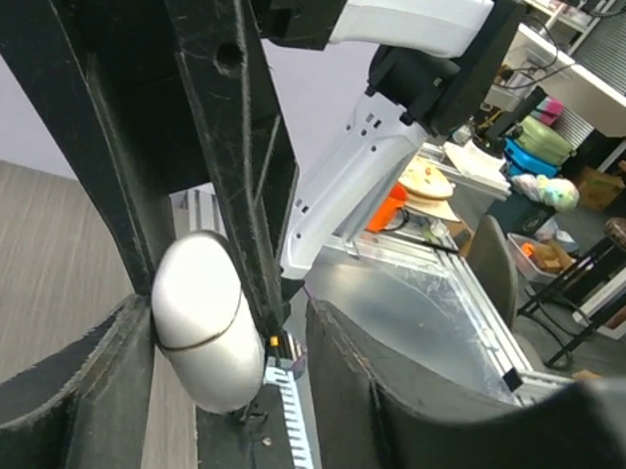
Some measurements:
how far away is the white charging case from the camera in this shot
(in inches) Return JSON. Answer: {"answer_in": 5.2}
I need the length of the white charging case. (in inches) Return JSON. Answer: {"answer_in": 2.0}
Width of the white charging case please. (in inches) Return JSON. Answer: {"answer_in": 1.0}
